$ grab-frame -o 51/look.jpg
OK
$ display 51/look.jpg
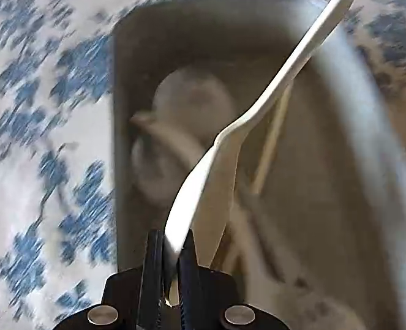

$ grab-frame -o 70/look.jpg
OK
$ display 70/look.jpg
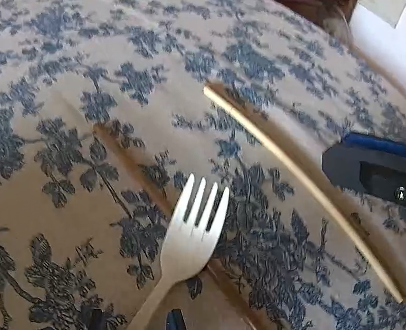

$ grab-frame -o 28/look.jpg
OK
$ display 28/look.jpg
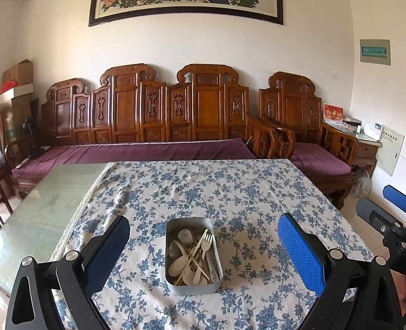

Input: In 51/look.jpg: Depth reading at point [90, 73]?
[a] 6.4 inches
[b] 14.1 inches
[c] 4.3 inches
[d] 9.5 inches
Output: [d] 9.5 inches
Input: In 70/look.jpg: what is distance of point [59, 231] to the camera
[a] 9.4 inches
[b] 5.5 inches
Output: [b] 5.5 inches
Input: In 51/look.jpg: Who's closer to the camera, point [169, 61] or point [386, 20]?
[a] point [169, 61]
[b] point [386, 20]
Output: [a] point [169, 61]
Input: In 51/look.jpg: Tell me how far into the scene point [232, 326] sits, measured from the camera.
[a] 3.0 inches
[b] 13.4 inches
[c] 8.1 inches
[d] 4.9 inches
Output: [a] 3.0 inches
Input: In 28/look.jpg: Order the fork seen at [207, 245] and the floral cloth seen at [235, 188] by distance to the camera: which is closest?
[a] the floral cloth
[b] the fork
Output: [b] the fork
